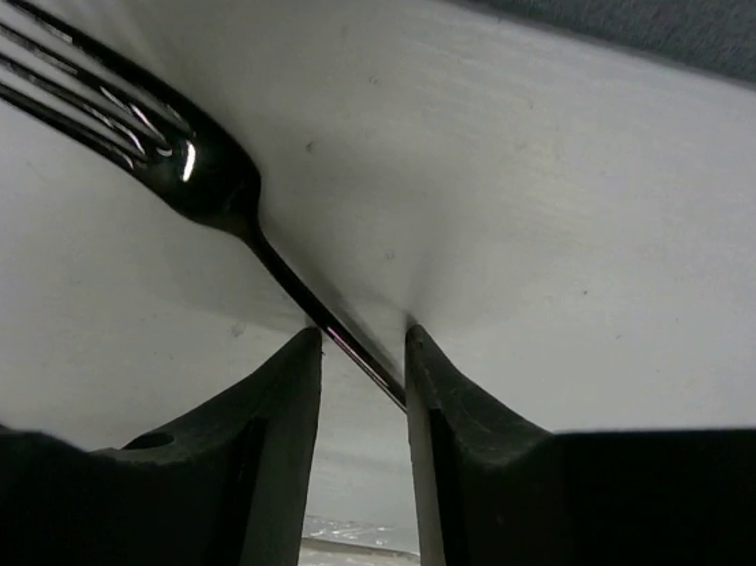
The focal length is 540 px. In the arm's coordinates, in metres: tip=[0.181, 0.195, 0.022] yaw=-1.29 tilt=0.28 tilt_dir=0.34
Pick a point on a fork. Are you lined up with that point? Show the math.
Fork: pixel (167, 142)
Spot straight below the gripper: (362, 333)
Offset right in the picture ≈ -0.039 m
Offset up in the picture ≈ 0.058 m
Picture right, in the arm's axes = (cos(yaw), sin(yaw)) = (cos(-1.29), sin(-1.29)) = (0.277, -0.961)
Picture up, in the arm's axes = (-sin(yaw), cos(yaw)) = (0.961, 0.277)
Move = offset right × picture right + offset up × picture up = -0.039 × (0.277, -0.961) + 0.058 × (0.961, 0.277) = (0.045, 0.054) m
Goal = tip + move = (0.181, 0.195) + (0.045, 0.054) = (0.226, 0.249) m
Length of the move = √(0.045² + 0.054²) = 0.070 m
Lined up (within 0.02 m)? 0.070 ≥ 0.02, so no
